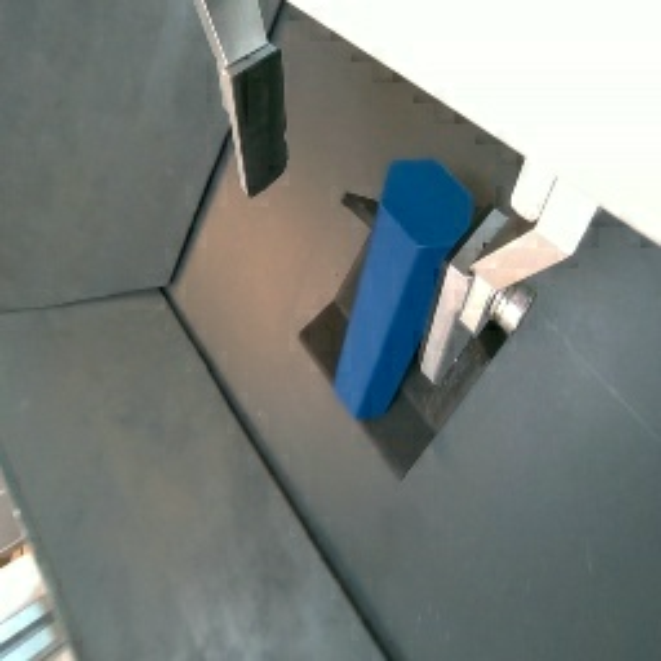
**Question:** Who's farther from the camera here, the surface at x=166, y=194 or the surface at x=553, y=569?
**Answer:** the surface at x=166, y=194

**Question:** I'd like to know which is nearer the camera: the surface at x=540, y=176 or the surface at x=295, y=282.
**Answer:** the surface at x=540, y=176

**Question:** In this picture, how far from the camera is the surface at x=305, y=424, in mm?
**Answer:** about 389 mm

